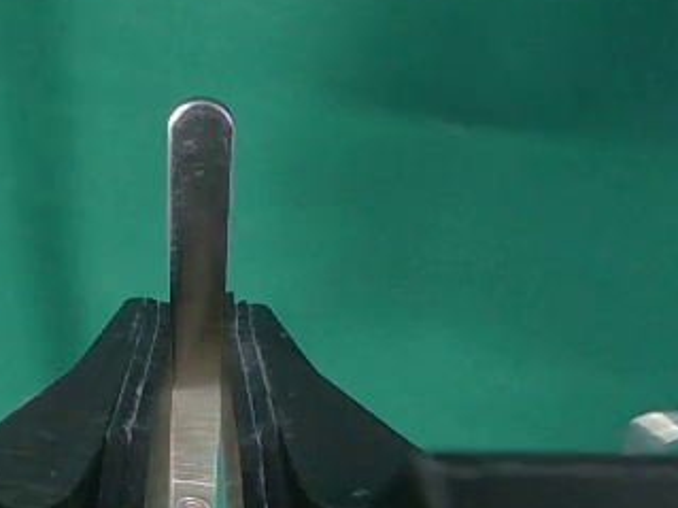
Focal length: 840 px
Q: In this picture, how far from the camera is the steel instrument at x=198, y=196? Report lengths in m.
A: 0.118 metres
Q: How far does point x=239, y=30 lie from the point of view of this shot? Report lengths in m.
A: 0.171 metres
Q: Camera distance of point x=606, y=49? Report lengths in m.
A: 0.162 metres
Q: Check which of point x=451, y=11 and point x=428, y=334 is farther from the camera.
A: Point x=428, y=334
Q: Find out if point x=62, y=154 is farther than 0.43 metres from the camera
Return a boolean.
A: False
Q: depth of point x=662, y=336
Report lengths in m.
A: 0.198 metres
Q: how far away is point x=326, y=103 from the camera in this shot
Report lengths in m.
A: 0.178 metres
Q: Point x=62, y=154 from the steel instrument at x=198, y=196, distance? Report lengths in m.
A: 0.095 metres
